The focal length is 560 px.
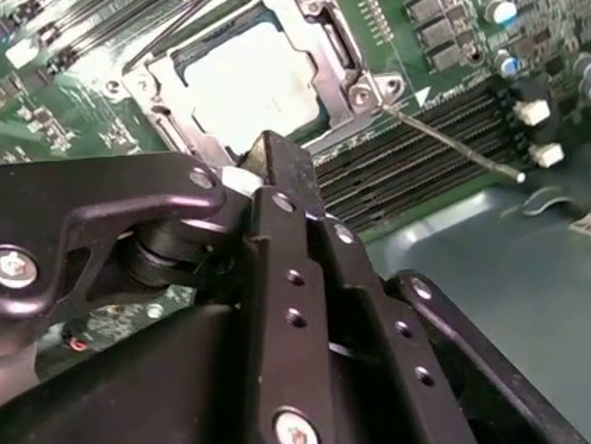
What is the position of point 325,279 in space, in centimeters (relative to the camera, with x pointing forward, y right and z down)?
(11.6, 0.6, 1.2)

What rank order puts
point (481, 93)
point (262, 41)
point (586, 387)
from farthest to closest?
point (481, 93), point (262, 41), point (586, 387)

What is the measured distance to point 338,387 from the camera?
0.089m

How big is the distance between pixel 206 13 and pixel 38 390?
166mm

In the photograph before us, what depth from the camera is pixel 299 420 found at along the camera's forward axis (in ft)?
0.224

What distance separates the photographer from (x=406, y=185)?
24.6cm

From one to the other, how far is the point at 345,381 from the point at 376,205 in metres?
0.164

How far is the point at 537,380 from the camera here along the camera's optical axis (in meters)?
0.179

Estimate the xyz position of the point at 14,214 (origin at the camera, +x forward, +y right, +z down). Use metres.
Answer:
(0.077, -0.041, -0.001)

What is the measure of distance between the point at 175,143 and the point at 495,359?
0.150 m

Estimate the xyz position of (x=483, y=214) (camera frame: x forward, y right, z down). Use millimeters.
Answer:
(248, 80, -3)

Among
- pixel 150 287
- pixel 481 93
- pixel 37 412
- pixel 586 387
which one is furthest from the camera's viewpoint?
pixel 481 93

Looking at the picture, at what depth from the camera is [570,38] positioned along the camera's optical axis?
219 mm

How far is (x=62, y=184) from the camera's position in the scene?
8.9 centimetres

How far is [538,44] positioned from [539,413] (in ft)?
0.530

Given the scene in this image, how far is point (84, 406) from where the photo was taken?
0.206 feet

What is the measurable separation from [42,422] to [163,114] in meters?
0.171

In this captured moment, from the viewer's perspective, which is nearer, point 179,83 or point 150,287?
point 150,287

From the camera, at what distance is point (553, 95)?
0.758ft

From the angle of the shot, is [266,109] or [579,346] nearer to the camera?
[579,346]

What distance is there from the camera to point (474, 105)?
0.747 ft

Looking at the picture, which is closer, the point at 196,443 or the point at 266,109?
the point at 196,443

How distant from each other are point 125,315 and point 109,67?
129 mm
